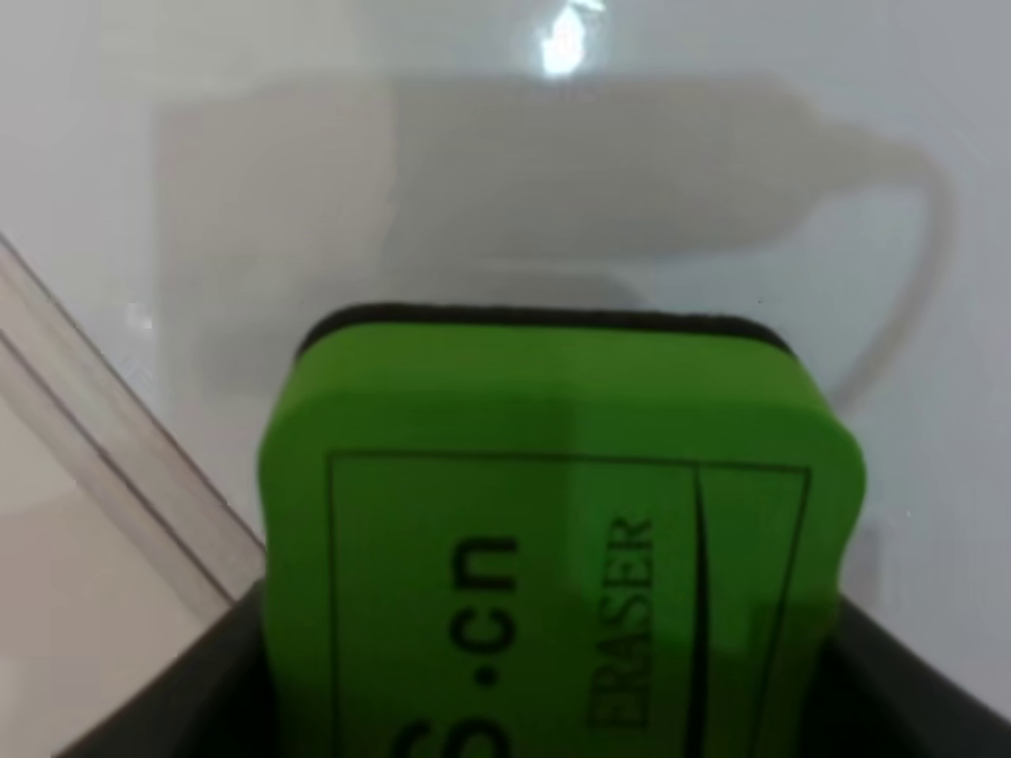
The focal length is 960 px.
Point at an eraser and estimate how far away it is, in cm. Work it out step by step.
Location: (561, 537)
Edges: (266, 532), (850, 532)
Apparent size = 850 - 266 = 584 px
Physical size ~ 5.5 cm
Distance from the camera = focal length * physical size / apparent size = 960 * 5.5 / 584 = 9.0 cm
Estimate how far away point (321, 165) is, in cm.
16.7
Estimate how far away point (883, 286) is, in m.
0.19
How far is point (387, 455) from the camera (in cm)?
8.7
